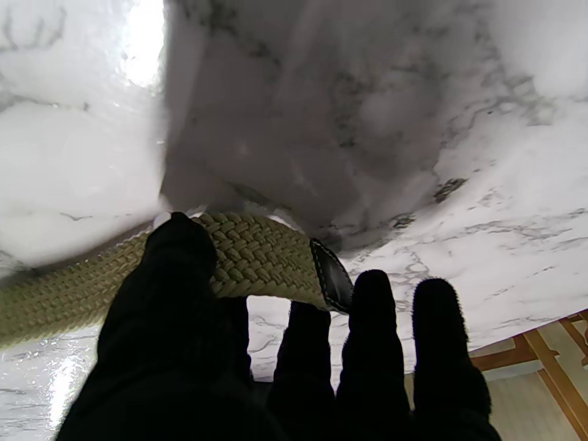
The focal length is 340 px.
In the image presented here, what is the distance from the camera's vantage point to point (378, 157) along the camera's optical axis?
11.9 centimetres

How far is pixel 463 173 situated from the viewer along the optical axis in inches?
5.15

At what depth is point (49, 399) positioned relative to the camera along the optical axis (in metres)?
0.32

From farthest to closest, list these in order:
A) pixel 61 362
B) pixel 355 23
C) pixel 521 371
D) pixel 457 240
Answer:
pixel 521 371 → pixel 61 362 → pixel 457 240 → pixel 355 23

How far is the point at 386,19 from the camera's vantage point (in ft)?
0.27

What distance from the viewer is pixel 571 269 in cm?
22.1

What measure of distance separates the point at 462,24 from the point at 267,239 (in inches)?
3.25

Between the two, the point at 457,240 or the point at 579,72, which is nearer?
the point at 579,72

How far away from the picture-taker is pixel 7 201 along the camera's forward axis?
0.11 m

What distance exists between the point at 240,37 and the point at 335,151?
0.154 feet

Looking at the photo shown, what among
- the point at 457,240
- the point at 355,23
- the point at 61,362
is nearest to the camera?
the point at 355,23

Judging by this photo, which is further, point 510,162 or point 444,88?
point 510,162

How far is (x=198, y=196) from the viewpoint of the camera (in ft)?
0.40

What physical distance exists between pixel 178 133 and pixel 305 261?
0.198ft

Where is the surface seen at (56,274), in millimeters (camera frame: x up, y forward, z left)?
(-22, 139, 99)

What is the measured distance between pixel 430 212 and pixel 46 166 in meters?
0.14

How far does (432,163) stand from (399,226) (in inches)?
1.53

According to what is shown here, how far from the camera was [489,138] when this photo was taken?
0.12m

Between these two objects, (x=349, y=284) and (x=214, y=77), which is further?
(x=349, y=284)

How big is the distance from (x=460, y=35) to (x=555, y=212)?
0.12m

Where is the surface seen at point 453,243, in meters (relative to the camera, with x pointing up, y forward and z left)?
(-0.012, 0.174, -0.084)

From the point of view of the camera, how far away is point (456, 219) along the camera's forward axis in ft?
0.51

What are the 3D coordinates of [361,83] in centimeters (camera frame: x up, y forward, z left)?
(3.9, 9.6, -1.9)
